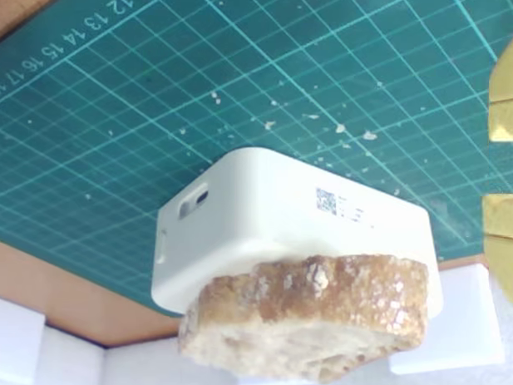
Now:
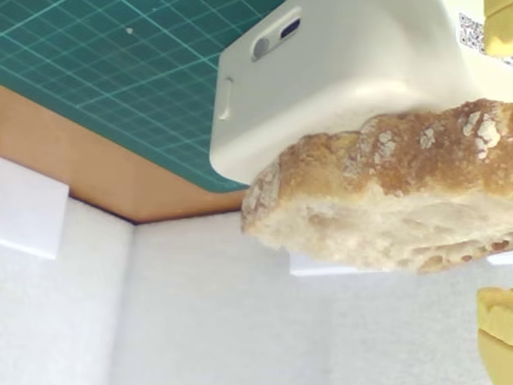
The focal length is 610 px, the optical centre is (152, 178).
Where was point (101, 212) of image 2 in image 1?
[74, 338]
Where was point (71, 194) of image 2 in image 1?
[48, 323]
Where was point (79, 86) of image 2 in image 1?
[51, 236]
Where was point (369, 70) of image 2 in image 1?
[248, 233]
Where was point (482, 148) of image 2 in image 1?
[318, 289]
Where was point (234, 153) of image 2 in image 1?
[168, 290]
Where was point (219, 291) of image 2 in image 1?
out of view
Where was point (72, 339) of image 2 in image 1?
out of view
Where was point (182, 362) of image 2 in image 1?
out of view
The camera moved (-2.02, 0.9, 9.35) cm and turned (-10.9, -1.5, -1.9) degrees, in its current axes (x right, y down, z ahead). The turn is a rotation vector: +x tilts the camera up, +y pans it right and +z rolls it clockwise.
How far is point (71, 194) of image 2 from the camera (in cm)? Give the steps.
In image 1: (48, 323)
Lens distortion: small
Without the rotation = (48, 323) rotated by (10.9, 1.5, 1.9) degrees = (64, 201)
Parallax in x = 64 - 71 = -7 px, too small to triangulate
Depth ≈ 58.7 cm
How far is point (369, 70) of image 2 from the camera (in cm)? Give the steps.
In image 1: (248, 233)
Lens distortion: small
Without the rotation = (248, 233) rotated by (10.9, 1.5, 1.9) degrees = (265, 120)
Parallax in x = 265 - 369 = -104 px
Pixels from centre = 265 - 152 = 113 px
Depth = (focal length · move right - pixels from centre · move ahead) / parallax = (610 · (-2.02) - 113 · 9.35) / (-104) = (-1232.2 - 1056.55) / (-104) = -2288.75 / (-104) = 22.0 cm
